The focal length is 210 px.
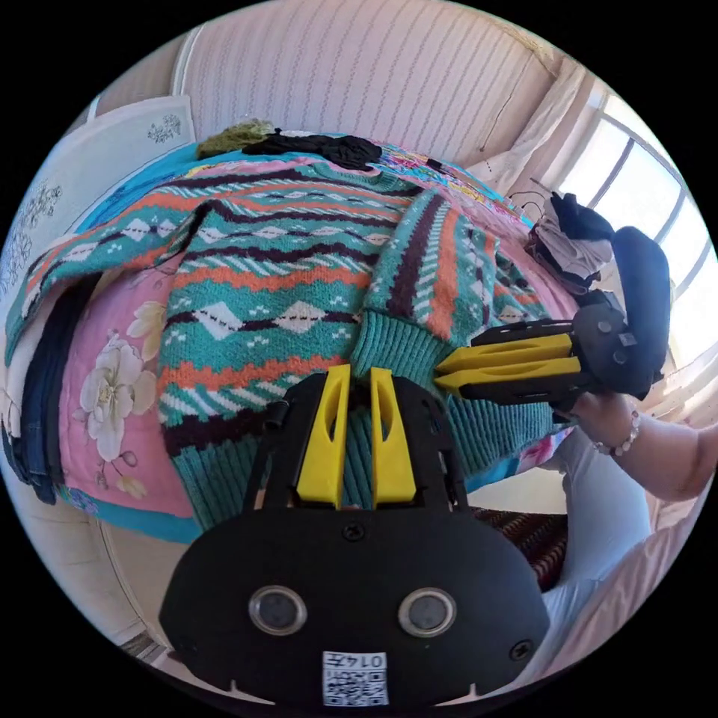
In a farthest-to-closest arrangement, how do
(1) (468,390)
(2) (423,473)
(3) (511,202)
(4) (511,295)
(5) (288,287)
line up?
(3) (511,202)
(4) (511,295)
(5) (288,287)
(1) (468,390)
(2) (423,473)

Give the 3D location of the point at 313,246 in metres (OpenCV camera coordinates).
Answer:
(-0.060, -0.144, 0.225)

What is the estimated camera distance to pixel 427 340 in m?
0.194

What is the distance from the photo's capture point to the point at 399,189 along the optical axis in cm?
40.3

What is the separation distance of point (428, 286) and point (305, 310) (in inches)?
5.41

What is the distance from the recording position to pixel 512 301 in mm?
273

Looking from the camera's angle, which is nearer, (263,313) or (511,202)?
(263,313)

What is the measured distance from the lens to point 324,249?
0.734 feet

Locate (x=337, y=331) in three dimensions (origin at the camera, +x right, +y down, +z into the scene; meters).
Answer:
(-0.022, -0.031, 0.184)

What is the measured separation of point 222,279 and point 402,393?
0.191m

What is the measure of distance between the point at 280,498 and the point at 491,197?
1.573 meters

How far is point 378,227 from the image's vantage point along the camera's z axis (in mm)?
293

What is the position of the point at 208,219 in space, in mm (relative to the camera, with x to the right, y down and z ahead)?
(-196, -187, 184)

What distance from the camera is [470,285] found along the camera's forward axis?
24.0 cm

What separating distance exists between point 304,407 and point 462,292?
0.229m

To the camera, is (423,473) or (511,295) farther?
(511,295)

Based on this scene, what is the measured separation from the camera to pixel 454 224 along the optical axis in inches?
13.30

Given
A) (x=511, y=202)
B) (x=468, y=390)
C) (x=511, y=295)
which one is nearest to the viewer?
(x=468, y=390)

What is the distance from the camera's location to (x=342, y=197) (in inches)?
12.61

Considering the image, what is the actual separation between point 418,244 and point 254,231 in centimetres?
21.9

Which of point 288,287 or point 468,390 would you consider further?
point 288,287

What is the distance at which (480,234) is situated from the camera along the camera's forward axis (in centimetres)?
33.0

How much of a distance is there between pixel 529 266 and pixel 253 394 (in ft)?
2.314
